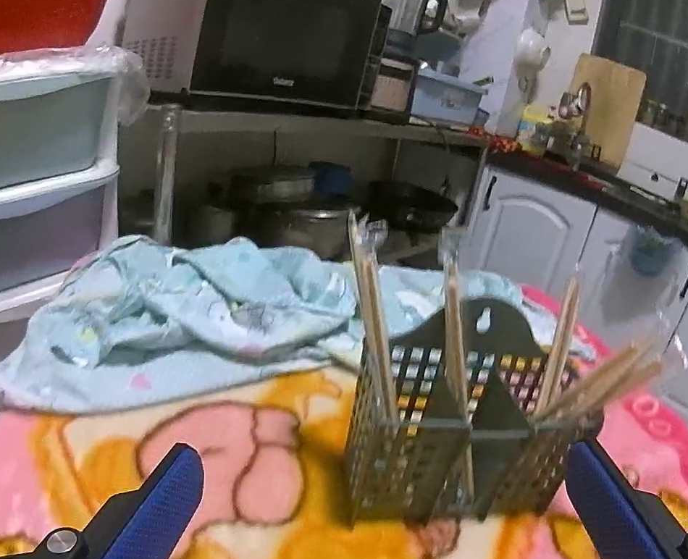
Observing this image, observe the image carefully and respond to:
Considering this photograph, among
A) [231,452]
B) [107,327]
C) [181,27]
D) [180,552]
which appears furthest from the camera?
[181,27]

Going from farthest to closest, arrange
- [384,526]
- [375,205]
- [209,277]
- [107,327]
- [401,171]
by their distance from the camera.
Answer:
[401,171] → [375,205] → [209,277] → [107,327] → [384,526]

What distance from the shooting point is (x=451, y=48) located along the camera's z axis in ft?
4.59

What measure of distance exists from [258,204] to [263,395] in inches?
26.31

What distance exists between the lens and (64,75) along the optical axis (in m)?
0.46

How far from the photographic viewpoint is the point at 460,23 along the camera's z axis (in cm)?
134.3

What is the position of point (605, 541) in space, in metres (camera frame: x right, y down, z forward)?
(0.057, 0.056, 0.073)

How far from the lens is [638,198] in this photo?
1.38 metres

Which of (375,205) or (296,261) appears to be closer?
(296,261)

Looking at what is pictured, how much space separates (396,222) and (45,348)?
3.927 feet

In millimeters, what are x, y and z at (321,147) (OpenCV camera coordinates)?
(-78, -431, 1414)

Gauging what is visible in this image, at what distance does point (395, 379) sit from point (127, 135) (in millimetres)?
901

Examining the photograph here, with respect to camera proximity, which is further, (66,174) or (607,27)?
(607,27)

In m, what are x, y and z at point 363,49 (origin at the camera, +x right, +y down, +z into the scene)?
(0.032, -0.479, 0.841)

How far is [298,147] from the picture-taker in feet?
4.39

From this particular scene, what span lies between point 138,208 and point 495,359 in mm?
844

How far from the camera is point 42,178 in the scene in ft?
1.75

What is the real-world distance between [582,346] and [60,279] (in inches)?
32.29

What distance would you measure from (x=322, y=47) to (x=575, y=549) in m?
0.85

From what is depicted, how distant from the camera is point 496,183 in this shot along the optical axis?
1494 mm

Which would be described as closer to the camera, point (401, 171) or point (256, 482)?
point (256, 482)

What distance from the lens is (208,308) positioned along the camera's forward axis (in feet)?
1.57

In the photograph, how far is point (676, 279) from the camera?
113.9cm
